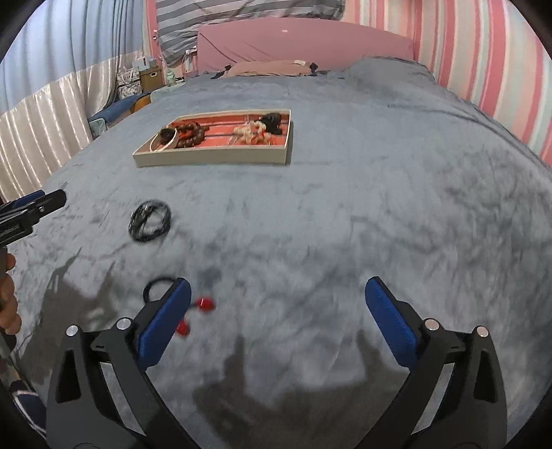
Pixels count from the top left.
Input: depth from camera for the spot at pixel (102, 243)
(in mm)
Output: About 236 mm.
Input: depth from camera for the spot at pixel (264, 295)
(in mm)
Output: About 201 mm.
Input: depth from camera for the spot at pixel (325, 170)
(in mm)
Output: About 354 mm.
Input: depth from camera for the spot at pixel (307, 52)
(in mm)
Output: About 1382 mm.
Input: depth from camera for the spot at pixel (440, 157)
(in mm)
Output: About 339 mm.
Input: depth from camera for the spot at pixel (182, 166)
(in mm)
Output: About 372 mm.
